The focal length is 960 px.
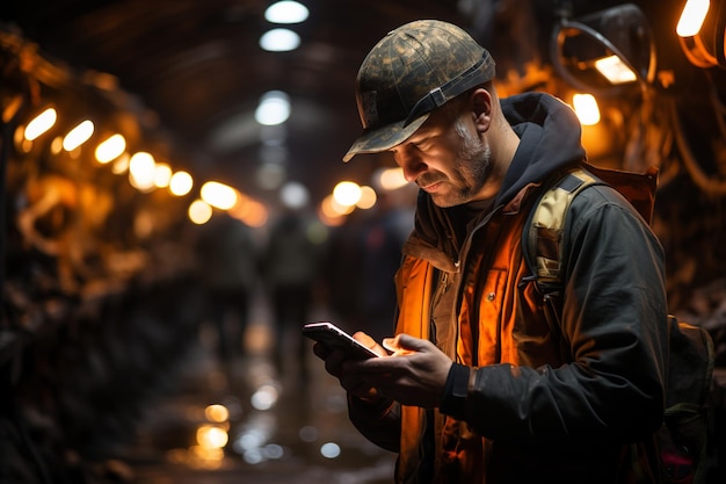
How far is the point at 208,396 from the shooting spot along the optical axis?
39.9 feet

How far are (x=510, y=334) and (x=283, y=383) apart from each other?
34.7 ft

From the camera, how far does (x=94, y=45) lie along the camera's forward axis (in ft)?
37.9

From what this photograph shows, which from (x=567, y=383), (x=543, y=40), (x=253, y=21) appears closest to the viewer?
(x=567, y=383)

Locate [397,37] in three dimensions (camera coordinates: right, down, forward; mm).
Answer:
(101, -603, 2832)

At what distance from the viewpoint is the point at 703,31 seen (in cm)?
420

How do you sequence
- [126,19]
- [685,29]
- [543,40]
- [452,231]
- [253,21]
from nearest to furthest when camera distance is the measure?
[452,231] → [685,29] → [543,40] → [126,19] → [253,21]

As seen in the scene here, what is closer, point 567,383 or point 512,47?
point 567,383

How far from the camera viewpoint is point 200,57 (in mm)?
15820

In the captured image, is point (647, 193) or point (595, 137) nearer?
point (647, 193)

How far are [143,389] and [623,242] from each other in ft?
33.1

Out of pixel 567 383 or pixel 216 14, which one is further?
pixel 216 14

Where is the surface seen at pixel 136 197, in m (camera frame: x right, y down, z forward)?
(-3.55, -0.69, 15.01)

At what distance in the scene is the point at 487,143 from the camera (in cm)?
290

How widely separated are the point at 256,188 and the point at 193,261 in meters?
21.6

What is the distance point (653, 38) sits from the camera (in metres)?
5.11

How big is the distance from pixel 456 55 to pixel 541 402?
3.36 ft

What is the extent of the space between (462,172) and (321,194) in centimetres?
3099

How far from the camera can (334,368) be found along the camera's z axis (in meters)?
2.84

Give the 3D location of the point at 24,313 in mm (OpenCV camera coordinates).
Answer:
(-2655, 565, 7531)

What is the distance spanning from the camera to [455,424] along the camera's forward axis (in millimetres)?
2887

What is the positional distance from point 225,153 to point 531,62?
25530 millimetres

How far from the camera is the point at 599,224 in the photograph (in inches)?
99.4
